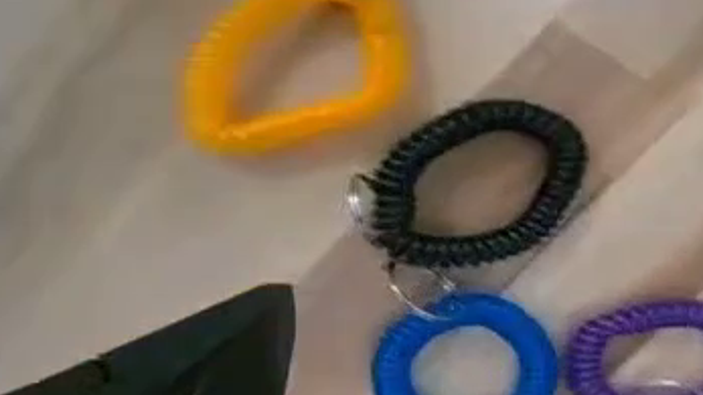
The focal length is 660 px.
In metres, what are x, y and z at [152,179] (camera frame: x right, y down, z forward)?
(-0.055, -0.005, 0.194)

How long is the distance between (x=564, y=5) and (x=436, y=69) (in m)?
0.042

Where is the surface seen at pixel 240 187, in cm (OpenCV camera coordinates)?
(-3.1, -0.3, 19.5)

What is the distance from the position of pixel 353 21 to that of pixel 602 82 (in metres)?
0.076

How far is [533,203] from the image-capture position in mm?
193

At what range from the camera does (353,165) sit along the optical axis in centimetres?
19.4

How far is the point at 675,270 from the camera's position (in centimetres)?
20.2

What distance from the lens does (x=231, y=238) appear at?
19.8 centimetres

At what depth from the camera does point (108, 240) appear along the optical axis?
19.8 cm

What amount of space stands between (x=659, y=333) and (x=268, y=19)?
0.158 metres

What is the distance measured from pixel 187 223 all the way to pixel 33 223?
4.3 cm

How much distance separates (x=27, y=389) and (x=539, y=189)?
0.500 feet

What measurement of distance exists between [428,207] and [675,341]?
0.098 meters

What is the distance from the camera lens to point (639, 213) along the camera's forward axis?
0.651ft

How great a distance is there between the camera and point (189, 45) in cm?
18.7

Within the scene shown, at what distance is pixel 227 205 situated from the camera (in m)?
0.196

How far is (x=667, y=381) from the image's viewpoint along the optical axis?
0.211 metres

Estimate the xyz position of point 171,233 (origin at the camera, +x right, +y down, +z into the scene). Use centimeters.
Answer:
(-5.1, 1.1, 19.8)
